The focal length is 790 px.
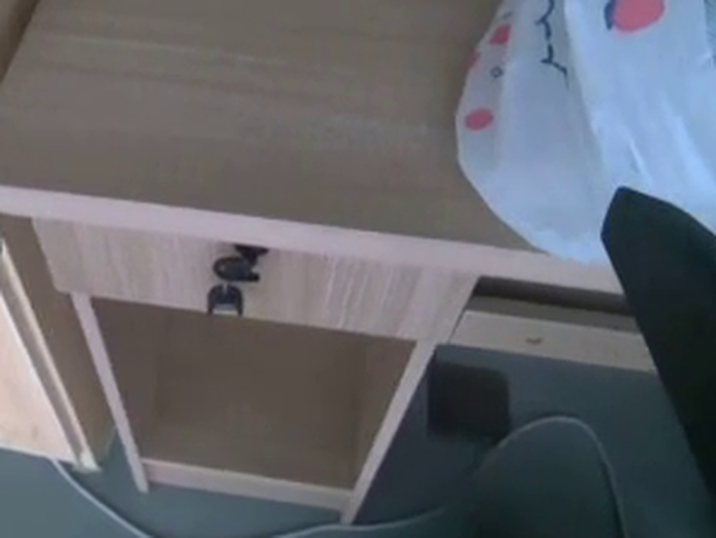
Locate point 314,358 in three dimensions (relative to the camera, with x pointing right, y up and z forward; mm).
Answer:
(-62, -118, 1069)

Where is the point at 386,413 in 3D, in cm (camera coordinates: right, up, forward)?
(2.3, -13.6, 77.0)

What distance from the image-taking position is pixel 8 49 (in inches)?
21.24

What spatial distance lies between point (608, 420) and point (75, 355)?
768 millimetres

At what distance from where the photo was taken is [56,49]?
514 millimetres

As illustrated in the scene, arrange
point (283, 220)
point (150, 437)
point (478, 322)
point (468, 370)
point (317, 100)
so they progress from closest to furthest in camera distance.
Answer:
point (283, 220) < point (317, 100) < point (478, 322) < point (150, 437) < point (468, 370)

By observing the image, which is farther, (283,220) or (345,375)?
(345,375)

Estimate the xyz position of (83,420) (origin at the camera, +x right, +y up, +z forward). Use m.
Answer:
(-0.333, -0.185, 0.933)

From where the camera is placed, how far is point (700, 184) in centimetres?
40.8

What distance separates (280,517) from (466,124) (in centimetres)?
73.1

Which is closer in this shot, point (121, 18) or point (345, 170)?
point (345, 170)

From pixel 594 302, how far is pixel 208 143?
284mm

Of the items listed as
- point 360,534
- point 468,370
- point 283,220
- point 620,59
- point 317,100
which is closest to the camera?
point 620,59

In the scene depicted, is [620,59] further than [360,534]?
No

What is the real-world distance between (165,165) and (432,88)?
7.25 inches

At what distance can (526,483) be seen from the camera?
1.150 metres

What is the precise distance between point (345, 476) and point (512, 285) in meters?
0.510

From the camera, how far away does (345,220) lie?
465 millimetres

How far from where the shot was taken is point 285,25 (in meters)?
0.554

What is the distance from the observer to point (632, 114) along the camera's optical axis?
0.417m

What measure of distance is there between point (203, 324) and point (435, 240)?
0.653 meters

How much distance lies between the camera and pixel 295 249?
18.95 inches

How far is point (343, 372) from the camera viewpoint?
3.495 feet
